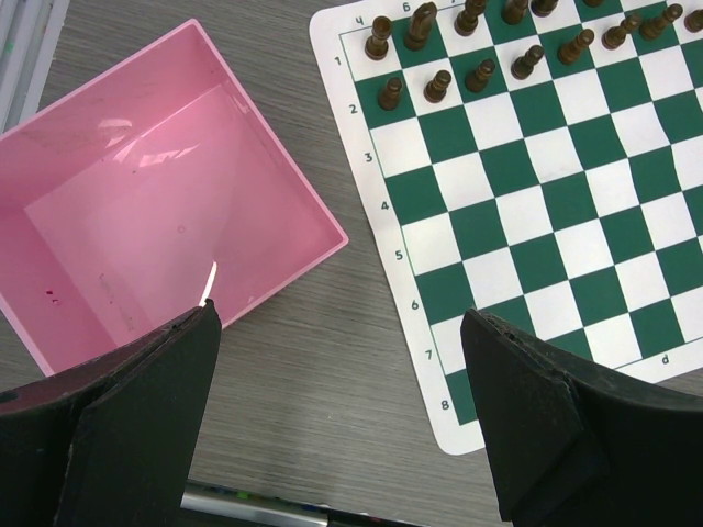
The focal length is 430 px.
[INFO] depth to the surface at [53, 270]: 27.3 cm
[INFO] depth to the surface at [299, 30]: 30.9 cm
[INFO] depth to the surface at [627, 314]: 31.9 cm
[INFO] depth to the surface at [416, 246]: 30.8 cm
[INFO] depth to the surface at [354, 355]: 30.2 cm
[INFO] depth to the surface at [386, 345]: 30.4 cm
